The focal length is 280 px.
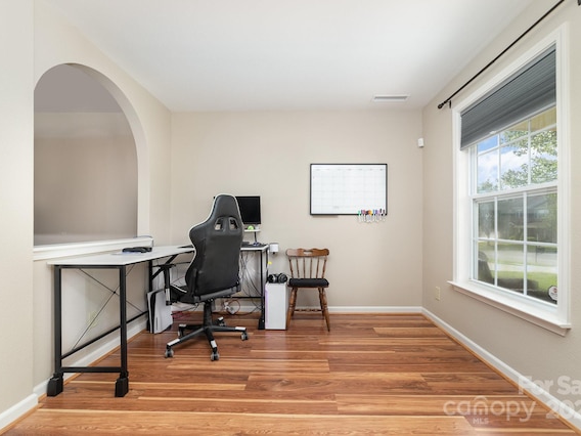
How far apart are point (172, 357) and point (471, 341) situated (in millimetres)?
2567

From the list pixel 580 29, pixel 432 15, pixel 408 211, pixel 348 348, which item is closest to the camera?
pixel 580 29

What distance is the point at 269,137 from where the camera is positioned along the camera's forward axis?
359cm

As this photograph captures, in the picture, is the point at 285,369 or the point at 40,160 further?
the point at 40,160

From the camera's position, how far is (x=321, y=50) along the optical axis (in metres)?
2.31

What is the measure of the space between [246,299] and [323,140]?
2.25 metres

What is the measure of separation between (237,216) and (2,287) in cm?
155

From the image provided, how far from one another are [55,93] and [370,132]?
12.1 ft

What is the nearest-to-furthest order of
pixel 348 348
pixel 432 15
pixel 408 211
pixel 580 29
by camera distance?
pixel 580 29, pixel 432 15, pixel 348 348, pixel 408 211

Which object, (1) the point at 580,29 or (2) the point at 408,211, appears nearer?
(1) the point at 580,29

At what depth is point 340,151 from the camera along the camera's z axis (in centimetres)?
355

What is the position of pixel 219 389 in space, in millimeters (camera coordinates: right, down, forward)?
(-478, 1159, 1905)

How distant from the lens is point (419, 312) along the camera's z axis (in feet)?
11.3

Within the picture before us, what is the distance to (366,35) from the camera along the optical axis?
6.96 feet

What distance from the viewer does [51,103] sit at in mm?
3443

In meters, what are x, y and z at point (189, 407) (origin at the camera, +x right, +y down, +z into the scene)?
(-0.61, 1.16, 1.72)

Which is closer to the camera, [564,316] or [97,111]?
[564,316]

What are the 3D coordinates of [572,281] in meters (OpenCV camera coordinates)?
(1.56, 0.35, 1.51)

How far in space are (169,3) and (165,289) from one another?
2.41 m

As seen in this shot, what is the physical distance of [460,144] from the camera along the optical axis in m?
2.64

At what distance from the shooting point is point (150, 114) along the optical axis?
3132 mm

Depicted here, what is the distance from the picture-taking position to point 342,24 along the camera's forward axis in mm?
2009

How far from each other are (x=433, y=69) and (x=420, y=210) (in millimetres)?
1619
